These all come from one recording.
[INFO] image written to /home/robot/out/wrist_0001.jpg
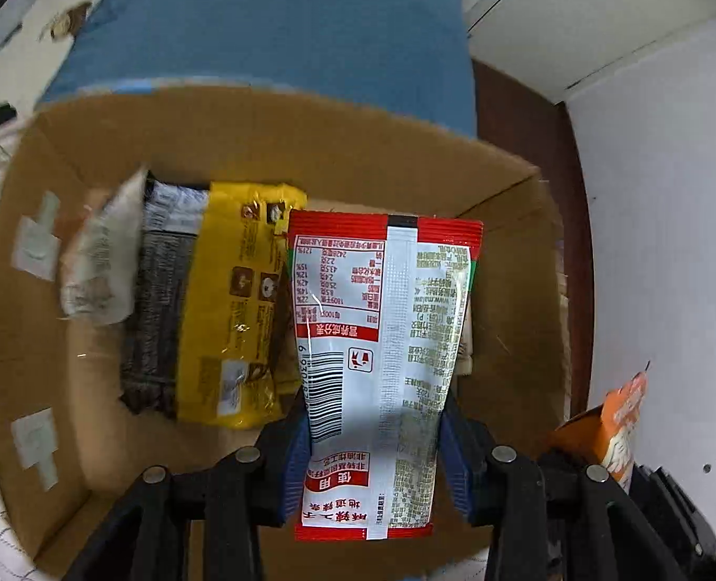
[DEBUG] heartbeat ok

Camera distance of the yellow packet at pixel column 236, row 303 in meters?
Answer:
0.182 m
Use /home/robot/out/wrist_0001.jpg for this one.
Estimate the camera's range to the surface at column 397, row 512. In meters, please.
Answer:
0.104 m
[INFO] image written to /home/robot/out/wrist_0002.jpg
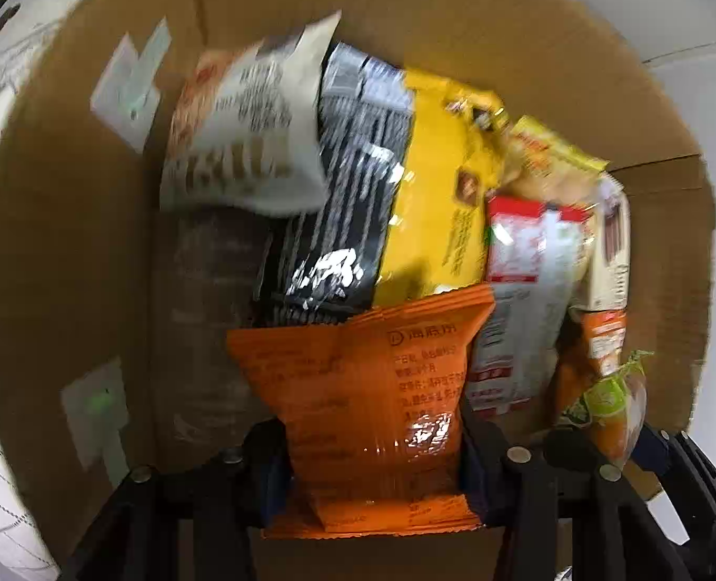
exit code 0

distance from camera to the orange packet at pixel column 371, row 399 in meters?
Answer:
0.086 m
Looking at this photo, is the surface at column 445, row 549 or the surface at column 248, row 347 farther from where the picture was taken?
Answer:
The surface at column 445, row 549
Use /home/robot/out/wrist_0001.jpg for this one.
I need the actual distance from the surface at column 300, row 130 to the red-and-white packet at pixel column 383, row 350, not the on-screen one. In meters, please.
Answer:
0.136 m
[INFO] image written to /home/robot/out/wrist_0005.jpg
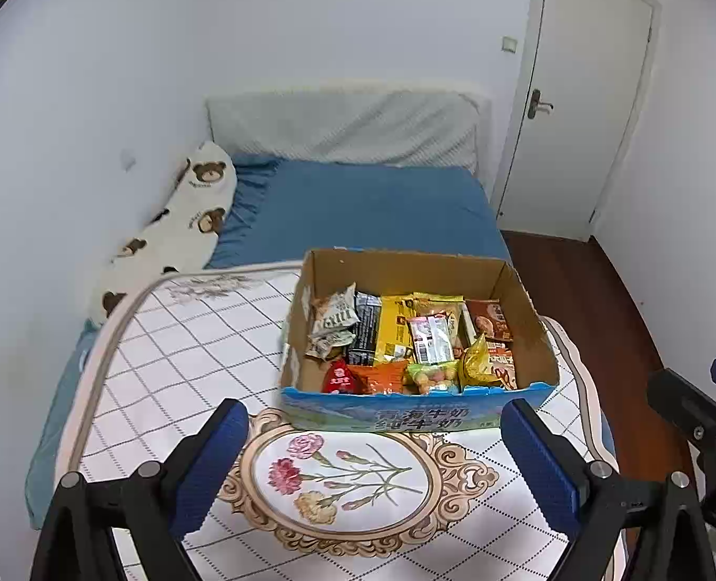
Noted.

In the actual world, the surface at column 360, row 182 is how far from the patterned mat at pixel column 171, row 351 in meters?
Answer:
1.216 m
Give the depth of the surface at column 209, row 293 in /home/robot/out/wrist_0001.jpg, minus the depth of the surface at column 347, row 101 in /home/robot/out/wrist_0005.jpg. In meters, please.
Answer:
-1.219 m
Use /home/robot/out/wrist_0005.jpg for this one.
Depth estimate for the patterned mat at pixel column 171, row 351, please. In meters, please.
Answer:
0.408 m
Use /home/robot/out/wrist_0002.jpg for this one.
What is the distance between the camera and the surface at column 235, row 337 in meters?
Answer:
0.091 m
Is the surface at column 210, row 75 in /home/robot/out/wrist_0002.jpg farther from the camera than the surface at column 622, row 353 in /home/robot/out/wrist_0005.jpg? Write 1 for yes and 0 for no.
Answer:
0
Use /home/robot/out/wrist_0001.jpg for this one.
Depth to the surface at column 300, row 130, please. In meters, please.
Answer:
0.167 m
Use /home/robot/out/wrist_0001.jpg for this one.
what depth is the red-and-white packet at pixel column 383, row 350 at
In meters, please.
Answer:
0.101 m
